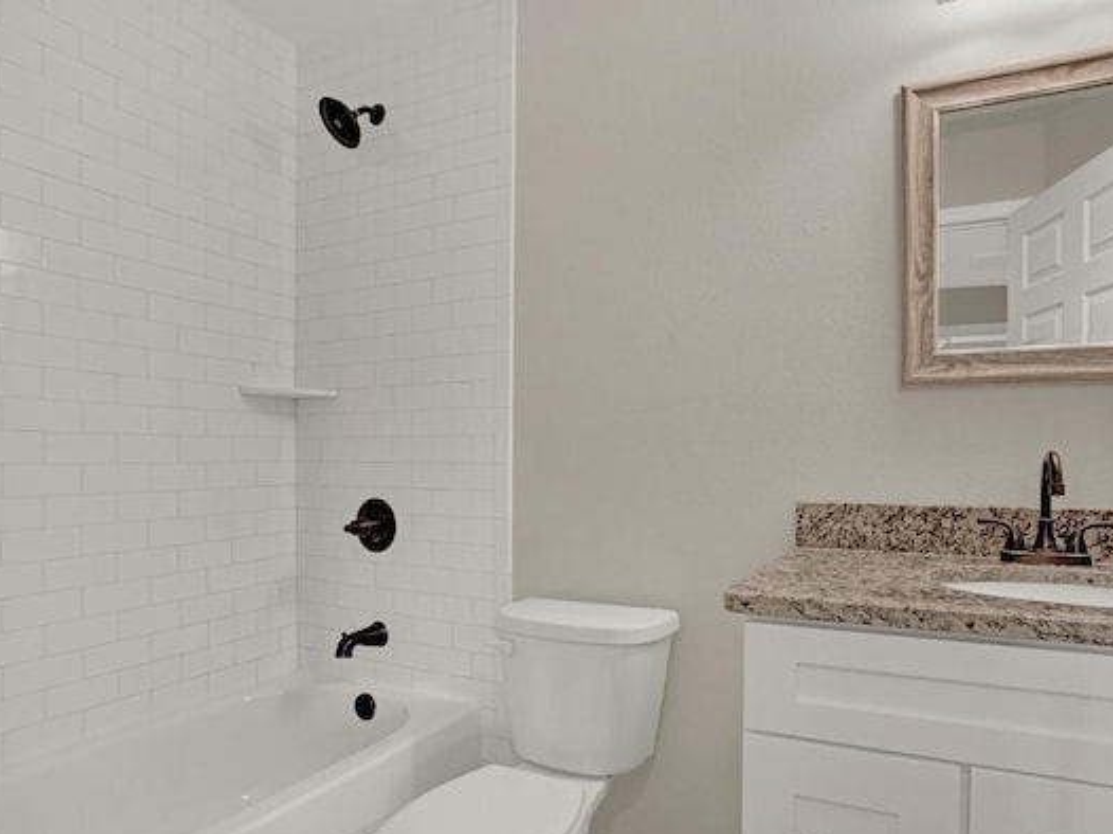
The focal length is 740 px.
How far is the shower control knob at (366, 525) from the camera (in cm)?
223.0
